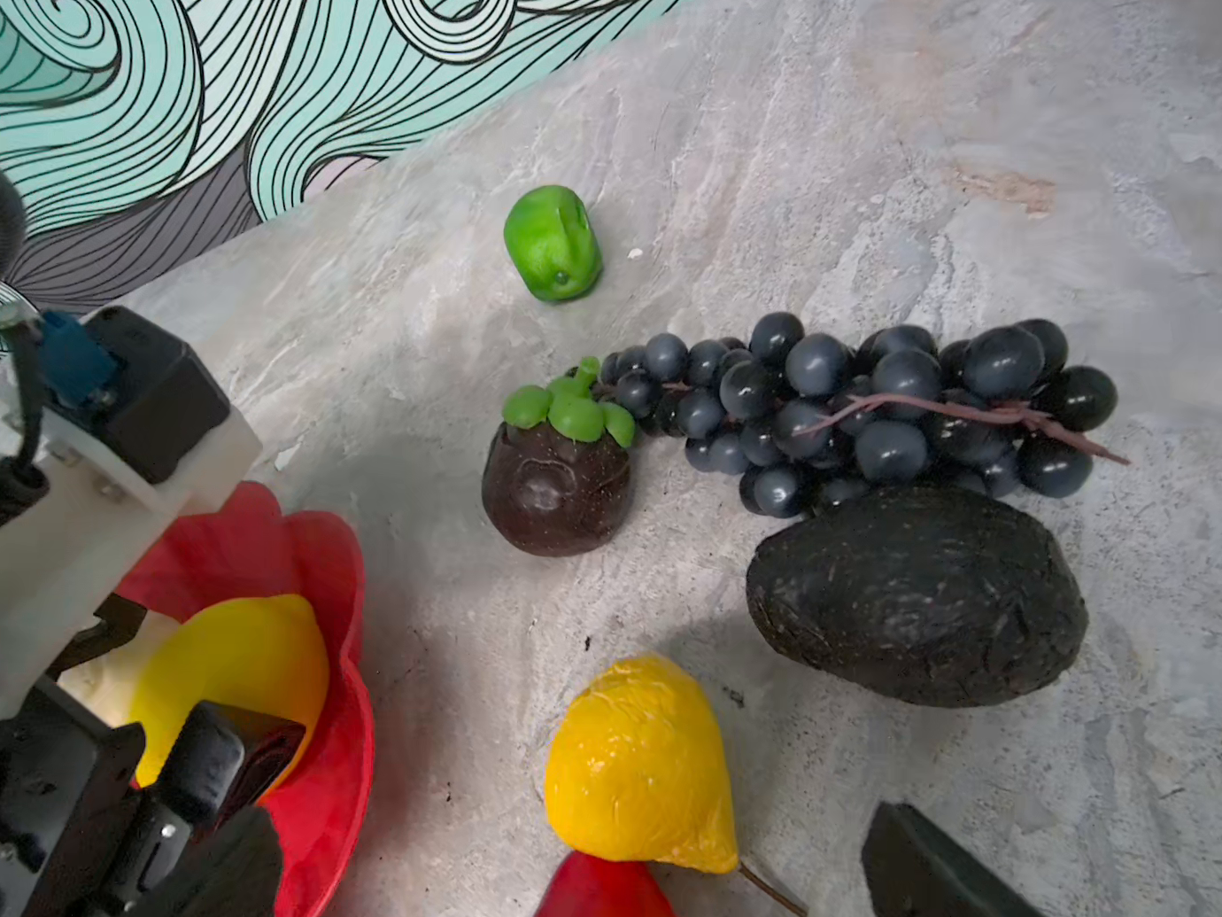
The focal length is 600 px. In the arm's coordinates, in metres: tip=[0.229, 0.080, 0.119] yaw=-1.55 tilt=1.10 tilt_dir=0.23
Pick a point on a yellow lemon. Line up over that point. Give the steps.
Yellow lemon: pixel (638, 773)
Spot straight below the gripper: (693, 875)
Error right in the picture ≈ -0.006 m
Error up in the picture ≈ 0.020 m
Picture right, in the arm's axes = (cos(yaw), sin(yaw)) = (cos(-1.55), sin(-1.55)) = (0.021, -1.000)
Picture up, in the arm's axes = (-sin(yaw), cos(yaw)) = (1.000, 0.021)
Move = error right × picture right + error up × picture up = -0.006 × (0.021, -1.000) + 0.020 × (1.000, 0.021) = (0.020, 0.006) m
Goal = tip + move = (0.229, 0.080) + (0.020, 0.006) = (0.249, 0.086) m
Length of the move = √(0.020² + 0.006²) = 0.021 m
Lined up already (within 0.02 m)? 0.021 ≥ 0.02, so no
